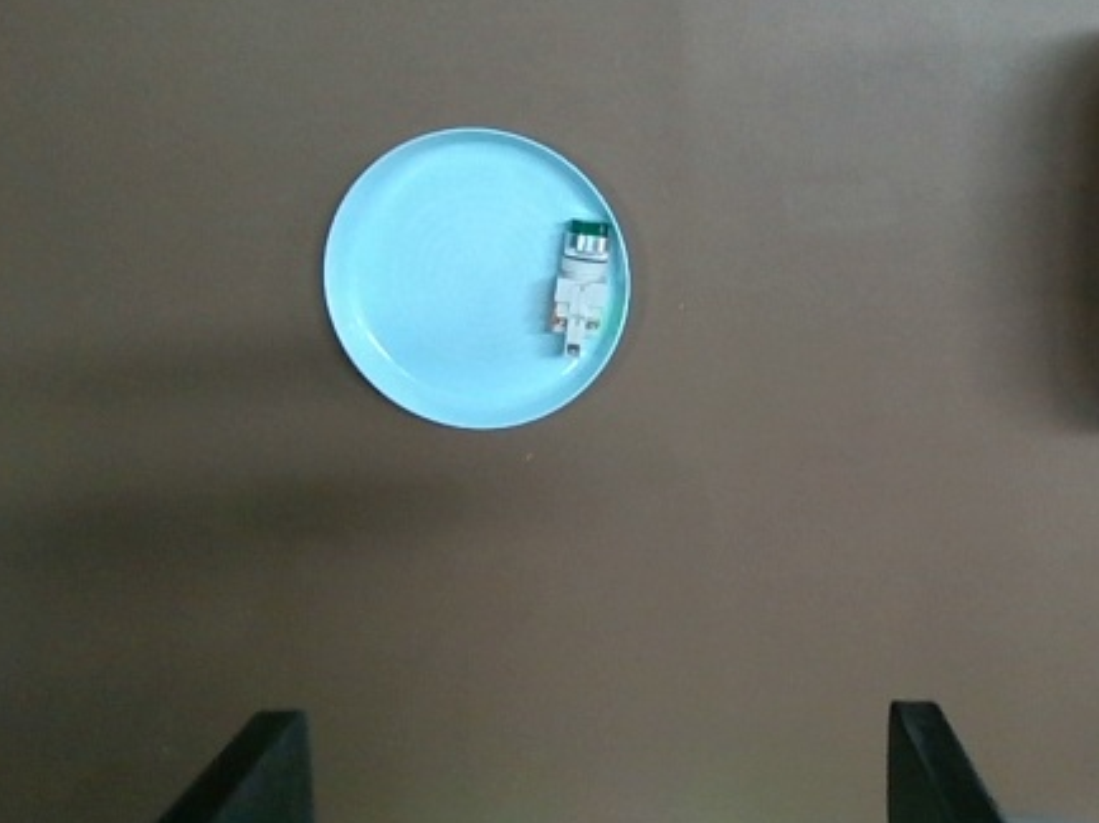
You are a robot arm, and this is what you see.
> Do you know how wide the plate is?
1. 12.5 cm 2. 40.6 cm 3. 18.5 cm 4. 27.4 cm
3
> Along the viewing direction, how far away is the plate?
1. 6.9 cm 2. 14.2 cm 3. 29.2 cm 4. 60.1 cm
4
